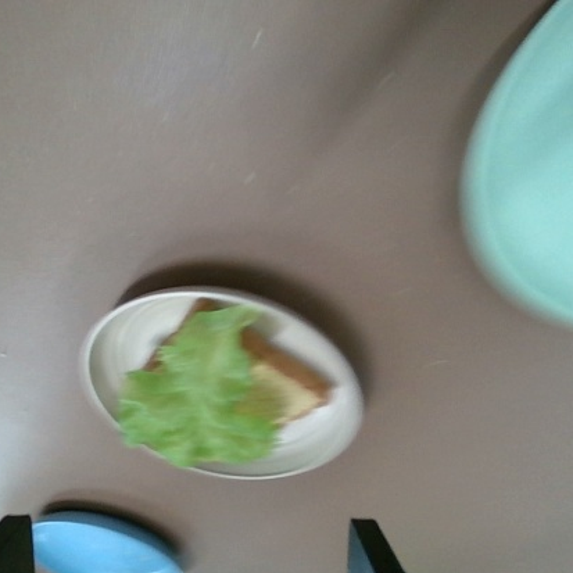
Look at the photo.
Turning the camera which way, right or left, would succeed in moving the lettuce toward the centre of the frame?
[1] right
[2] left
[2] left
If the robot kept only the left half of the image, would the lettuce still be visible?
[1] yes
[2] no
[1] yes
